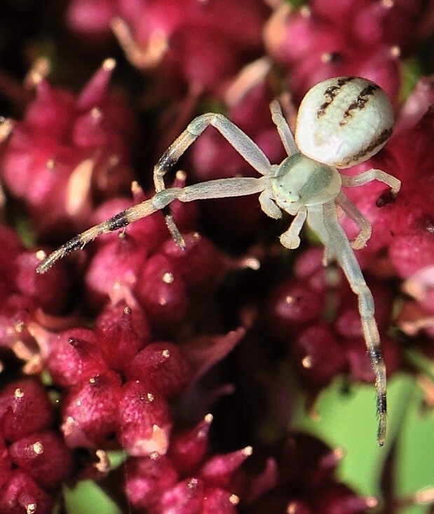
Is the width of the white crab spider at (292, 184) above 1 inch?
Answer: no
